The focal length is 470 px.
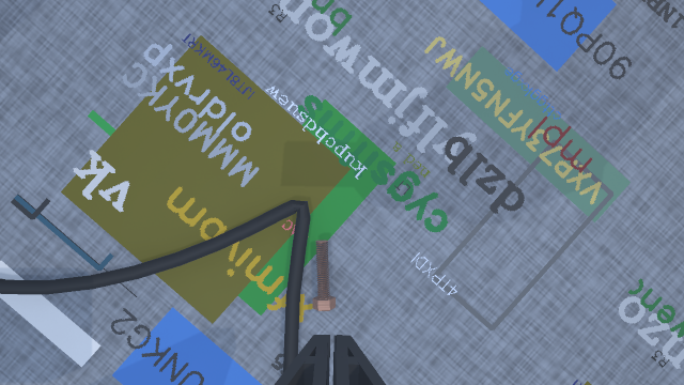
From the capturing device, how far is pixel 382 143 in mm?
223

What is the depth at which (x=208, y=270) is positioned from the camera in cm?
22.2

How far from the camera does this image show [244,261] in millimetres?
222

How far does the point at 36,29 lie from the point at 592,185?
27.3 centimetres

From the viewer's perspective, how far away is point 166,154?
0.220 m

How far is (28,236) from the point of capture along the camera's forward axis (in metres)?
0.219

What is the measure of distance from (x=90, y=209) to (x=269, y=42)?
0.115m

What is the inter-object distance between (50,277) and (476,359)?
8.11 inches

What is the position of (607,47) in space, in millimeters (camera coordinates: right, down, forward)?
(128, -70, 225)

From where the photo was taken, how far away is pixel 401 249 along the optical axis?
22.4cm

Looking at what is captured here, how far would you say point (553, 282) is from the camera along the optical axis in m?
0.226

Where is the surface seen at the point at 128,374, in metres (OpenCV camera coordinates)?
(-0.101, 0.086, 0.222)

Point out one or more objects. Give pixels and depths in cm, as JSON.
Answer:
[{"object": "bolt", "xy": [323, 280], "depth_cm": 21.6}]

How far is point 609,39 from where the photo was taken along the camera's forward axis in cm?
22.5

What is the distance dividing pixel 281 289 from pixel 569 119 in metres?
0.160
